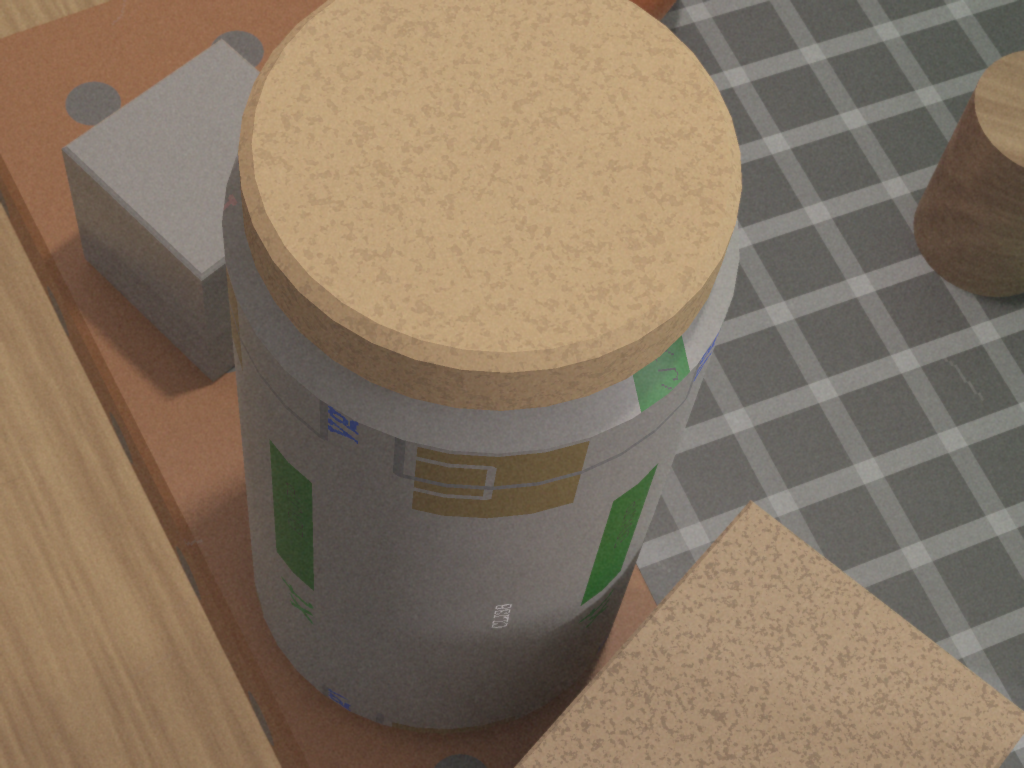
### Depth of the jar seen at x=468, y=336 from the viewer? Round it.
Approx. 25 centimeters

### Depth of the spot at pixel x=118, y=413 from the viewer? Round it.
Approx. 41 centimeters

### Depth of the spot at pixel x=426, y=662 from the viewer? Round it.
Approx. 34 centimeters

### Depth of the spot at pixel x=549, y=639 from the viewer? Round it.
Approx. 34 centimeters

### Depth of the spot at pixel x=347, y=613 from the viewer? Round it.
Approx. 33 centimeters

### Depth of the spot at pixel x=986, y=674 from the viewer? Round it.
Approx. 40 centimeters

